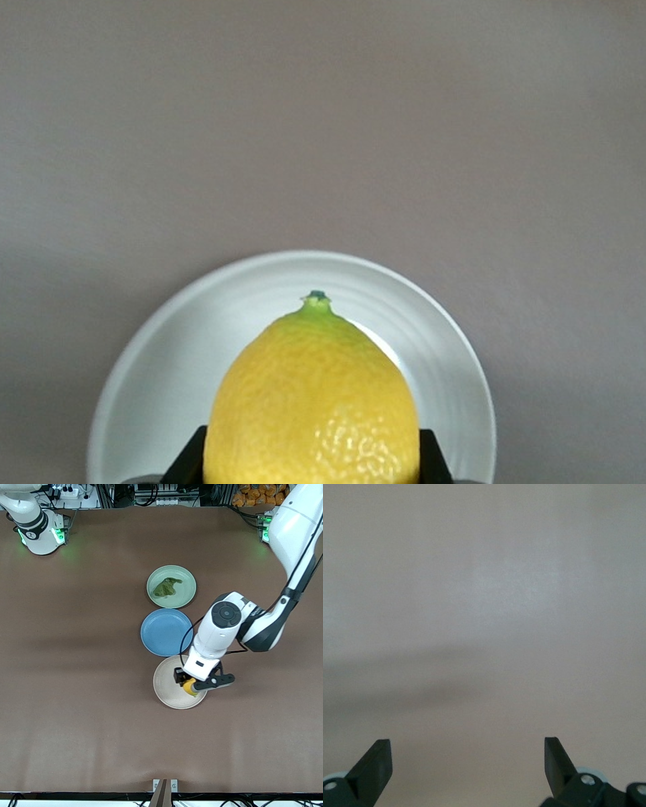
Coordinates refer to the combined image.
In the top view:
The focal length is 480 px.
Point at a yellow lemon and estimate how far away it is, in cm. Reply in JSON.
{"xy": [310, 425], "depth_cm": 11.9}
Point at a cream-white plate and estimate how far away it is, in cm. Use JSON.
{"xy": [158, 365], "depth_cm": 22.3}
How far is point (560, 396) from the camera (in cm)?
29.0
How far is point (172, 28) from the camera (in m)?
0.24
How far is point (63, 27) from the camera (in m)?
0.23
